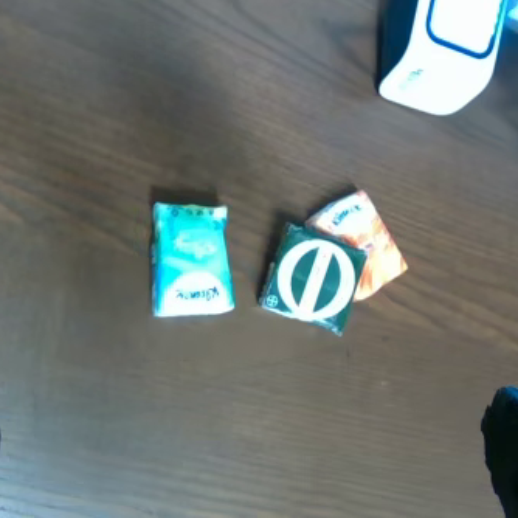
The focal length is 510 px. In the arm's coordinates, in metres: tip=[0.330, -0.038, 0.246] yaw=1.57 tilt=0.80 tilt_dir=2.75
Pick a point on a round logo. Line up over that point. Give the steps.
Round logo: pixel (331, 255)
Where the gripper would land: (89, 388)
Error right in the picture: about 0.154 m
Error up in the picture: about 0.093 m
Picture right, in the arm's axes = (cos(yaw), sin(yaw)) = (cos(1.57), sin(1.57)) = (0.001, 1.000)
Picture up, in the arm's axes = (-sin(yaw), cos(yaw)) = (-1.000, 0.001)
Move = error right * picture right + error up * picture up = 0.154 * (0.001, 1.000) + 0.093 * (-1.000, 0.001) = (-0.093, 0.154) m
Target = tip + move = (0.330, -0.038) + (-0.093, 0.154) = (0.237, 0.116) m
Length of the move = sqrt((-0.093)^2 + 0.154^2) = 0.180 m
Already lined up (within 0.02 m)? 0.180 >= 0.02, so no
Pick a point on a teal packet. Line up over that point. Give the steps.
Teal packet: pixel (193, 278)
Where the gripper would land: (89, 388)
Error right in the picture: about 0.056 m
Error up in the picture: about 0.071 m
Picture right, in the arm's axes = (cos(yaw), sin(yaw)) = (cos(1.57), sin(1.57)) = (0.001, 1.000)
Picture up, in the arm's axes = (-sin(yaw), cos(yaw)) = (-1.000, 0.001)
Move = error right * picture right + error up * picture up = 0.056 * (0.001, 1.000) + 0.071 * (-1.000, 0.001) = (-0.071, 0.056) m
Target = tip + move = (0.330, -0.038) + (-0.071, 0.056) = (0.259, 0.018) m
Length of the move = sqrt((-0.071)^2 + 0.056^2) = 0.090 m
Already lined up (within 0.02 m)? 0.090 >= 0.02, so no
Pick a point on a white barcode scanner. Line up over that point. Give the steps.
White barcode scanner: pixel (444, 14)
Where the gripper would land: (89, 388)
Error right in the picture: about 0.250 m
Error up in the picture: about 0.300 m
Picture right, in the arm's axes = (cos(yaw), sin(yaw)) = (cos(1.57), sin(1.57)) = (0.001, 1.000)
Picture up, in the arm's axes = (-sin(yaw), cos(yaw)) = (-1.000, 0.001)
Move = error right * picture right + error up * picture up = 0.250 * (0.001, 1.000) + 0.300 * (-1.000, 0.001) = (-0.300, 0.250) m
Target = tip + move = (0.330, -0.038) + (-0.300, 0.250) = (0.030, 0.212) m
Length of the move = sqrt((-0.300)^2 + 0.250^2) = 0.391 m
Already lined up (within 0.02 m)? 0.391 >= 0.02, so no
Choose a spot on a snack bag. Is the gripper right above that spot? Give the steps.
Snack bag: pixel (348, 221)
Where the gripper would land: (89, 388)
Error right in the picture: about 0.179 m
Error up in the picture: about 0.126 m
Picture right, in the arm's axes = (cos(yaw), sin(yaw)) = (cos(1.57), sin(1.57)) = (0.001, 1.000)
Picture up, in the arm's axes = (-sin(yaw), cos(yaw)) = (-1.000, 0.001)
Move = error right * picture right + error up * picture up = 0.179 * (0.001, 1.000) + 0.126 * (-1.000, 0.001) = (-0.126, 0.179) m
Target = tip + move = (0.330, -0.038) + (-0.126, 0.179) = (0.204, 0.141) m
Length of the move = sqrt((-0.126)^2 + 0.179^2) = 0.219 m
Lined up (within 0.02 m)? 0.219 >= 0.02, so no
